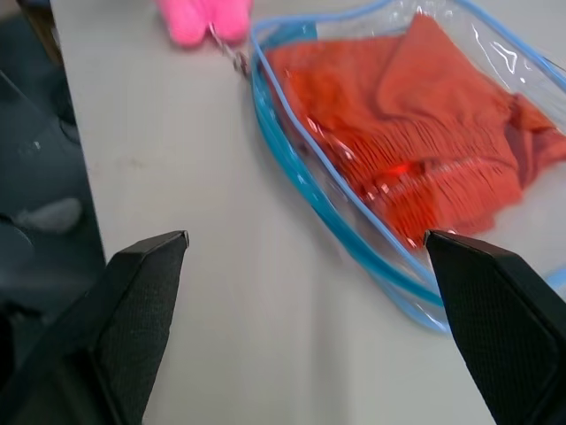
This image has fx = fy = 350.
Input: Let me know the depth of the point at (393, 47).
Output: 0.260 m.
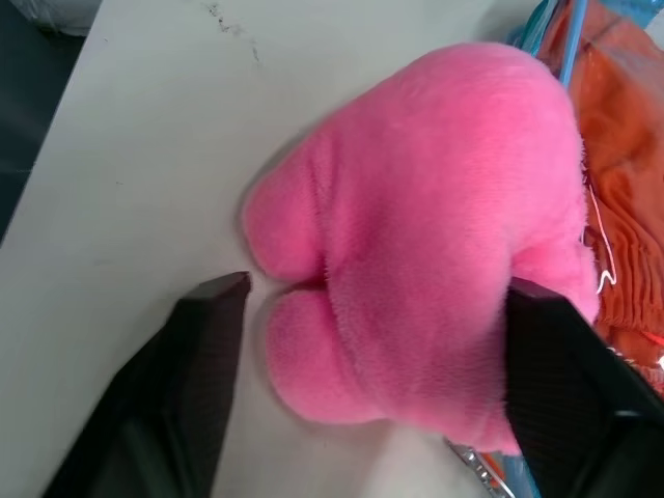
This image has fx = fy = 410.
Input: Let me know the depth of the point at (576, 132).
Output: 0.093 m.
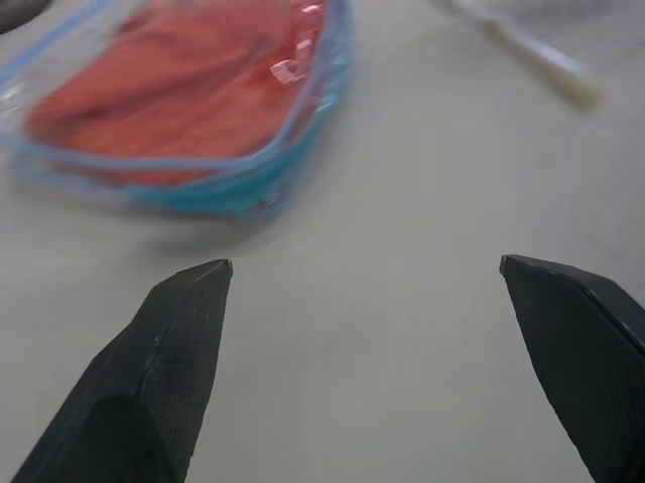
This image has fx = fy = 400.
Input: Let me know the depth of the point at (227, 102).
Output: 0.262 m.
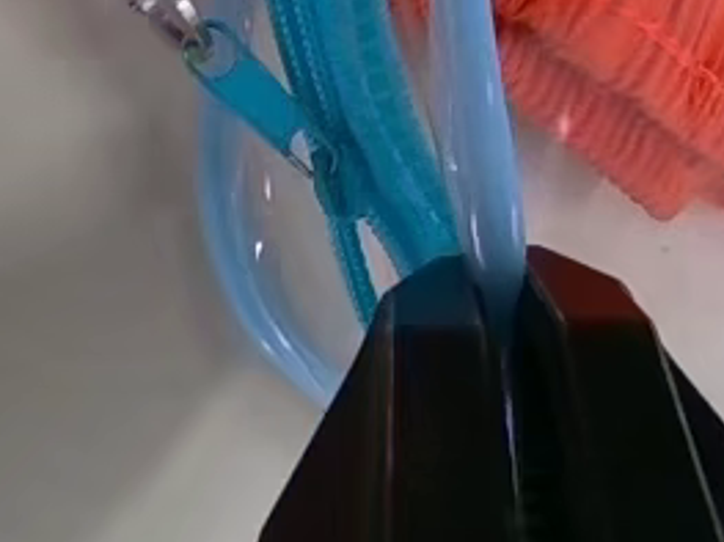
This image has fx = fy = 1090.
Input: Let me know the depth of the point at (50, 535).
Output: 0.110 m.
